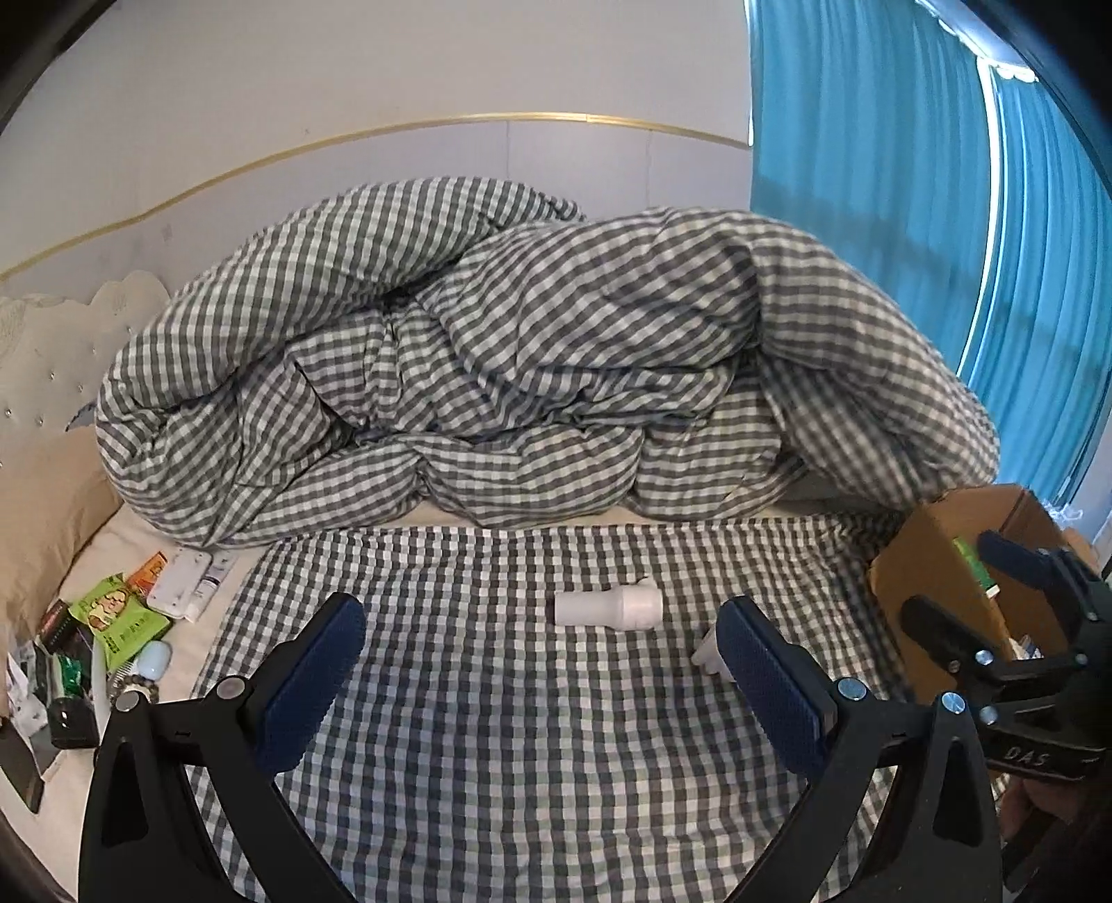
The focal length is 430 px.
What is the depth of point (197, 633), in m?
0.34
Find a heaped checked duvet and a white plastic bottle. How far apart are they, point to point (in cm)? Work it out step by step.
Heaped checked duvet: at (527, 362), depth ≈ 38.2 cm
White plastic bottle: at (608, 608), depth ≈ 36.7 cm
Gap across the image ≈ 23.3 cm
Depth gap = 38.2 − 36.7 = 1.5 cm
Straight-line distance = √(gap across the image² + depth gap²) = √(23.3² + 1.5²) = 23.3 cm
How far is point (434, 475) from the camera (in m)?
0.47
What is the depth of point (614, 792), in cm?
24.9
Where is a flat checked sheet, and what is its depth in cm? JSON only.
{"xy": [486, 730], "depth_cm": 29.6}
